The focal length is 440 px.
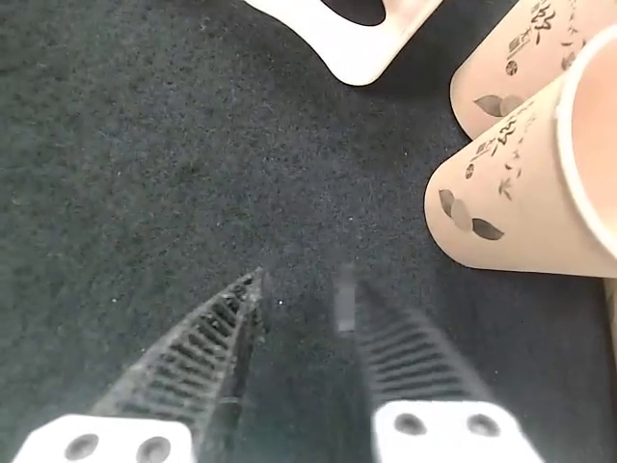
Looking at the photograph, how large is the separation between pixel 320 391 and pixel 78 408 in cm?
8.1

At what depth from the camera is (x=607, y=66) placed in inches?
5.07

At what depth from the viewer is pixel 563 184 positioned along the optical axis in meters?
0.11

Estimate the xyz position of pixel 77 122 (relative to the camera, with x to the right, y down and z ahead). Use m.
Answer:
(-0.083, -0.037, 0.162)

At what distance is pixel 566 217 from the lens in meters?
0.12

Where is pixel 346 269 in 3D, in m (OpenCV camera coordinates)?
(0.018, 0.018, 0.181)

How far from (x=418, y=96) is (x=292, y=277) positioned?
113mm

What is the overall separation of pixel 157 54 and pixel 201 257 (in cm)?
8.5

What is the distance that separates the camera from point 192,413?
3.22 inches

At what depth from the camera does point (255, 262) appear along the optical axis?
17.0cm

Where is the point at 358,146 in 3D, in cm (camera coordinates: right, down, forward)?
(2.5, -3.6, 19.9)

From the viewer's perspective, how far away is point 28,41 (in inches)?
6.43

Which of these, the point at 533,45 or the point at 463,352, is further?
the point at 463,352

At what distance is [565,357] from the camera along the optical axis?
20.3 centimetres

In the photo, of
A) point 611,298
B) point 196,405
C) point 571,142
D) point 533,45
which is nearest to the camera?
point 196,405

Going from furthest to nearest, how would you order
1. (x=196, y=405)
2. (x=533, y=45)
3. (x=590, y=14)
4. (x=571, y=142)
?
(x=533, y=45) → (x=590, y=14) → (x=571, y=142) → (x=196, y=405)

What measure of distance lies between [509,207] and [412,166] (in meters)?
0.07

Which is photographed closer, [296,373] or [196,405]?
[196,405]

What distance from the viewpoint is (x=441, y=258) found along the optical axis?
0.20m

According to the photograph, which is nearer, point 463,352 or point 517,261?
point 517,261

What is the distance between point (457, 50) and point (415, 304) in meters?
0.14

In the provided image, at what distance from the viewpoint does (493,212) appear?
148 mm

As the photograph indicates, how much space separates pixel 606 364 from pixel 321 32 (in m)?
0.21
